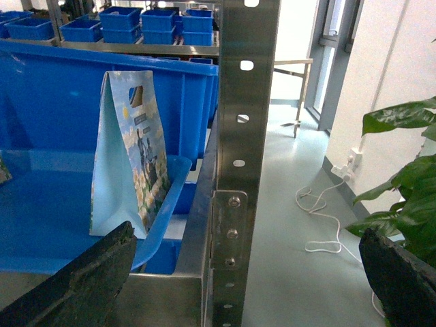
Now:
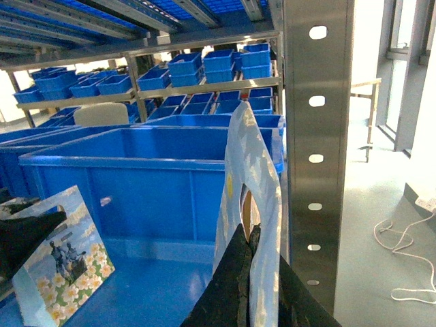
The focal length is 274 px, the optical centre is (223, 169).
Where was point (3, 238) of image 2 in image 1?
out of view
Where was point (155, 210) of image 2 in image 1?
[68, 115]
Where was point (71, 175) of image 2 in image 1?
out of view
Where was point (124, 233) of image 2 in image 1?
[27, 143]
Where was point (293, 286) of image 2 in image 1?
on the gripper
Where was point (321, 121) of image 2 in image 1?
moved
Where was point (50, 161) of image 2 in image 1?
out of view
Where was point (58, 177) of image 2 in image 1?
out of view
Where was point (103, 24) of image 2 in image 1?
out of view
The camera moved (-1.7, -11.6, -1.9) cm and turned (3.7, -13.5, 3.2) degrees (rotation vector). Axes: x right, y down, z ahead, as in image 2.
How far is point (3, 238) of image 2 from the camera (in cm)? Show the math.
In image 1: out of view, so can't triangulate
Depth by eye ≈ 26.1 cm
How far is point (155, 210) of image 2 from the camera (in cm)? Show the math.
In image 1: (68, 115)
Lens distortion: small
With the camera's turn undone = (68, 115) rotated by (-3.7, 13.5, -3.2) degrees = (143, 144)
Shift in y = 144 − 210 = -66 px
Pixels from centre = 144 − 169 = -25 px
Depth = (focal length × move down − pixels from centre × move ahead) / shift = (274 × (-11.6) − (-25) × (-1.9)) / (-66) = (-3178.4 − 47.5) / (-66) = -3225.9 / (-66) = 48.9 cm
